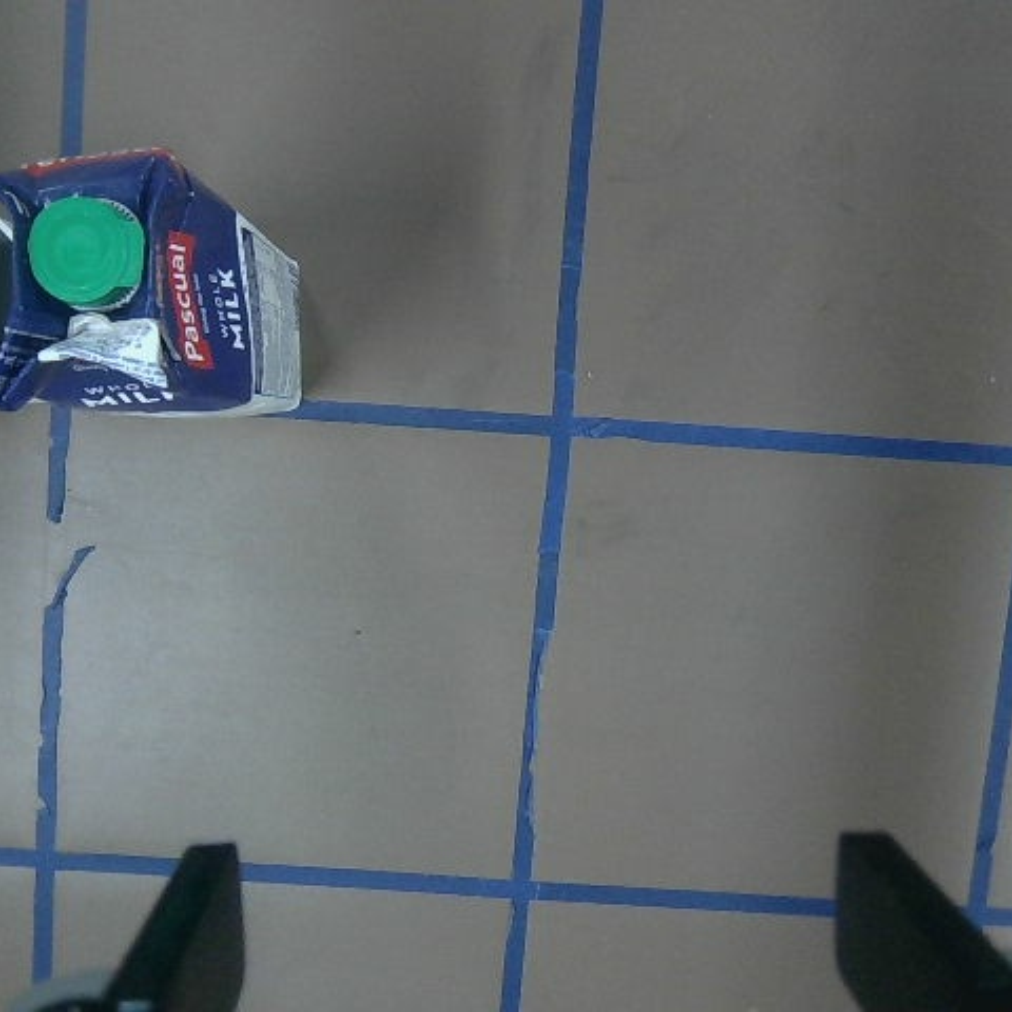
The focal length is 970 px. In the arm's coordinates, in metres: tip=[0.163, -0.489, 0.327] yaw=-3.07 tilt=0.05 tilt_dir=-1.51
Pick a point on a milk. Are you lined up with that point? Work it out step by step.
Milk: pixel (140, 287)
Spot straight below the gripper: (487, 596)
Offset right in the picture ≈ -0.102 m
Offset up in the picture ≈ 0.119 m
Picture right, in the arm's axes = (cos(yaw), sin(yaw)) = (cos(-3.07), sin(-3.07)) = (-0.997, -0.072)
Picture up, in the arm's axes = (-sin(yaw), cos(yaw)) = (0.072, -0.997)
Move = offset right * picture right + offset up * picture up = -0.102 * (-0.997, -0.072) + 0.119 * (0.072, -0.997) = (0.110, -0.111) m
Goal = tip + move = (0.163, -0.489) + (0.110, -0.111) = (0.273, -0.600) m
Distance to move = sqrt(0.110^2 + (-0.111)^2) = 0.156 m
Lined up (within 0.02 m)? 0.156 >= 0.02, so no
